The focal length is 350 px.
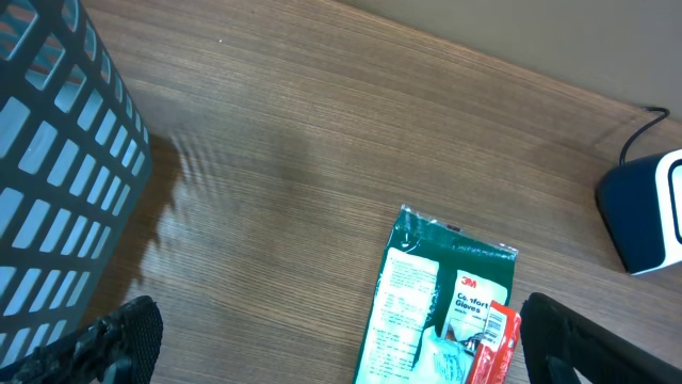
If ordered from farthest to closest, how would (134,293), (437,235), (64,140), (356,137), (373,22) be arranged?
(373,22)
(356,137)
(437,235)
(134,293)
(64,140)

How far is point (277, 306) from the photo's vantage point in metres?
0.322

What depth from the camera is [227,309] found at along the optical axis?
1.034 feet

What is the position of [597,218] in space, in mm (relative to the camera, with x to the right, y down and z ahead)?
(299, 30, 401)

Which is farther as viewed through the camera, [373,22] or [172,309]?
[373,22]

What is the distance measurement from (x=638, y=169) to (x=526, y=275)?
153mm

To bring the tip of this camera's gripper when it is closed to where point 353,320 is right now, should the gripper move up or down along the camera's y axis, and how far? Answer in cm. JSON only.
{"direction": "down", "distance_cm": 8.8}

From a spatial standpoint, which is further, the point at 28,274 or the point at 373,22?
the point at 373,22

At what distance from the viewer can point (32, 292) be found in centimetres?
20.5

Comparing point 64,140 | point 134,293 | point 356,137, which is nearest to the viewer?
point 64,140

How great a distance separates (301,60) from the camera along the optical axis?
0.406m

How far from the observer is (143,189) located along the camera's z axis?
327 mm

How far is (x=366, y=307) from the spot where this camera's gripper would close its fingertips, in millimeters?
252

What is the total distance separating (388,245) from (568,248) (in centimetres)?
21.1

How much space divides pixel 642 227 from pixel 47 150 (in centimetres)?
49.8

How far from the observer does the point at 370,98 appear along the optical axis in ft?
1.325

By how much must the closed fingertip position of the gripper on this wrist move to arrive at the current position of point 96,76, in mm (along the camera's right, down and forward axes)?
(-149, -105, 113)

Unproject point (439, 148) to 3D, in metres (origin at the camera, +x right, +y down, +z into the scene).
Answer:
(0.112, -0.050, 0.397)

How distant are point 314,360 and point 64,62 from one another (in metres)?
0.285

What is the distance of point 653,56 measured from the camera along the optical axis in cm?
38.9

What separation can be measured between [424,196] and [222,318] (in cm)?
23.6

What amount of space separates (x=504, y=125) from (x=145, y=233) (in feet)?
1.357

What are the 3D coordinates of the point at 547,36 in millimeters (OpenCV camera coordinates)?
(242, -184, 404)

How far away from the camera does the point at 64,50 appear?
0.588 feet

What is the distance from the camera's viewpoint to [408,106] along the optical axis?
409mm

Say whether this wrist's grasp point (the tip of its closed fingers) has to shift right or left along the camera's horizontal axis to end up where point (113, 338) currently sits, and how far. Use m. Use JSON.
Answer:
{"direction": "left", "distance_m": 0.048}

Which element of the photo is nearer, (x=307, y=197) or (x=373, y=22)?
(x=307, y=197)
